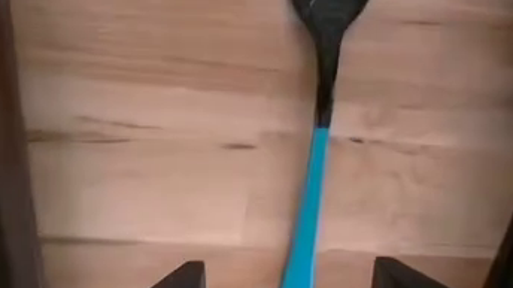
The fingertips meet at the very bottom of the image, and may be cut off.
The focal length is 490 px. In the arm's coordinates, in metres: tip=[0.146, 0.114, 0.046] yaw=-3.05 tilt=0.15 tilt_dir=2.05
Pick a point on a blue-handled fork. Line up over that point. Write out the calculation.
Blue-handled fork: pixel (306, 269)
Going straight down, the gripper lands at: (265, 164)
Error right in the image ≈ 0.015 m
Error up in the image ≈ -0.040 m
Image right, in the arm's axes = (cos(yaw), sin(yaw)) = (cos(-3.05), sin(-3.05)) = (-0.996, -0.091)
Image up, in the arm's axes = (-sin(yaw), cos(yaw)) = (0.091, -0.996)
Move = error right × image right + error up × image up = 0.015 × (-0.996, -0.091) + (-0.040) × (0.091, -0.996) = (-0.019, 0.038) m
New position = tip + move = (0.146, 0.114) + (-0.019, 0.038) = (0.127, 0.152) m
Distance to move = √((-0.019)² + 0.038²) = 0.042 m
Lined up before moving (within 0.02 m)? 0.042 ≥ 0.02, so no
